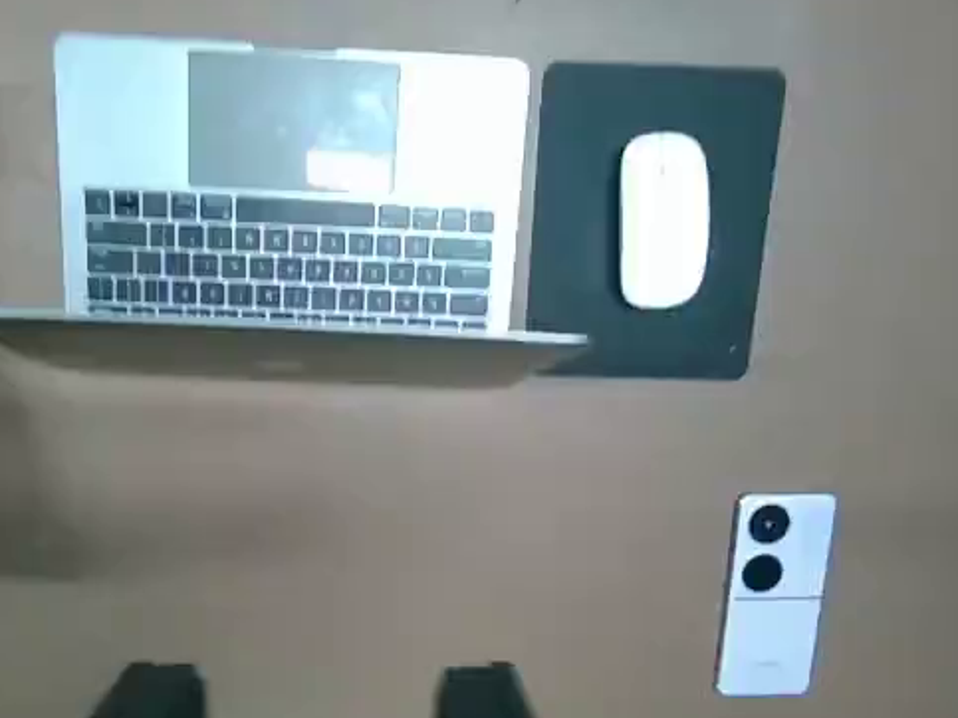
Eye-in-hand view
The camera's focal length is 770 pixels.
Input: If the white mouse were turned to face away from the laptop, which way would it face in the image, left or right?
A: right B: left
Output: A
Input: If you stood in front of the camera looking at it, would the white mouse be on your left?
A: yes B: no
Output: A
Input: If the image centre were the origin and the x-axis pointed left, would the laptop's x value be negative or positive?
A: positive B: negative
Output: A
